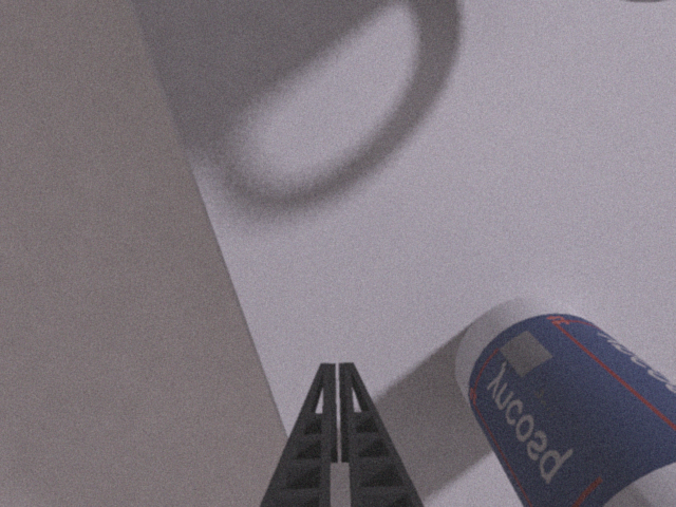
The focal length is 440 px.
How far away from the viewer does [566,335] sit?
13.4cm

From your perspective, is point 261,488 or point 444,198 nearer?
point 444,198

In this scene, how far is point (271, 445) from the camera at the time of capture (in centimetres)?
114.5

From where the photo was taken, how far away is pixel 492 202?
150 mm

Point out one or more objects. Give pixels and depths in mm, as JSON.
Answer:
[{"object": "bottle", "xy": [568, 408], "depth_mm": 110}]

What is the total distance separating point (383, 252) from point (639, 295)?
0.10m

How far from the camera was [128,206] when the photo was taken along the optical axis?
0.93 meters

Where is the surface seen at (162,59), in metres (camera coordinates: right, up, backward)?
(-0.052, 0.058, -0.130)

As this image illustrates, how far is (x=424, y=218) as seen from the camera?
15.0 cm

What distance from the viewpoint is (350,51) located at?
0.435ft

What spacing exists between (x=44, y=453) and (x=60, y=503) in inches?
6.44

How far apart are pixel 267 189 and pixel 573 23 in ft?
0.35

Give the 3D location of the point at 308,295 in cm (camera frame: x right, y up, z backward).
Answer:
(-1.0, -1.5, -15.6)

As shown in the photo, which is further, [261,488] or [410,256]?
[261,488]

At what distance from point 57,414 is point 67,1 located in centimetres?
92.3

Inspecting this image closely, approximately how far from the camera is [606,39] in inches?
5.35

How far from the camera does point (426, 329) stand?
0.536 ft

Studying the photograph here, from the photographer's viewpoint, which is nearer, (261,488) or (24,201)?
(24,201)
